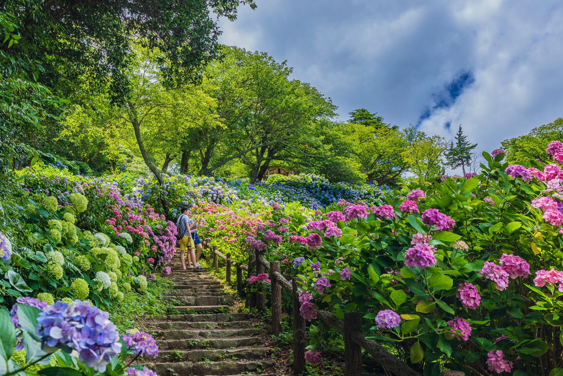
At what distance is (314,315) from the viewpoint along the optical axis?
2661 millimetres

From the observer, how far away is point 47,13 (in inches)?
209

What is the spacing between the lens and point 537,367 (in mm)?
1950

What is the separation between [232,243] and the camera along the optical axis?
716 cm

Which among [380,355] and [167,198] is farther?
[167,198]

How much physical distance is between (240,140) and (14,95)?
46.3 ft

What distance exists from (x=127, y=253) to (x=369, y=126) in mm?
24878

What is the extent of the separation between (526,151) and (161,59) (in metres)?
7.81

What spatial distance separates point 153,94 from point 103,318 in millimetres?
12785

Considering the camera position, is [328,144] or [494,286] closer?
[494,286]

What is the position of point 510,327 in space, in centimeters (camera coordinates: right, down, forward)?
(121, 74, 177)

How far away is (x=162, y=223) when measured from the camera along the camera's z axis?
750cm

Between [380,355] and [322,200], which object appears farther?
[322,200]

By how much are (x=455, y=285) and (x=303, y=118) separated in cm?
1705

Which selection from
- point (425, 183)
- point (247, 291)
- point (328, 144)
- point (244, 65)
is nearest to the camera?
point (425, 183)

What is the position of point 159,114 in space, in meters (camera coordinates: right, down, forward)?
(-4.69, -2.83, 12.71)

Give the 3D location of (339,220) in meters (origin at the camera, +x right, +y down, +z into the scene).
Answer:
(0.46, 0.25, 2.61)

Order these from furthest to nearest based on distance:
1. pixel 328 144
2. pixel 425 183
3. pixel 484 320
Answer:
1. pixel 328 144
2. pixel 425 183
3. pixel 484 320

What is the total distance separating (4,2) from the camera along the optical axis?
421 cm

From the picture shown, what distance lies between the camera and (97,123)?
14.6 m

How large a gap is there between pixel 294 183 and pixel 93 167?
13654 millimetres

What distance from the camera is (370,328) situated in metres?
1.88

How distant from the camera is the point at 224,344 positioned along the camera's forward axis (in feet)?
13.2
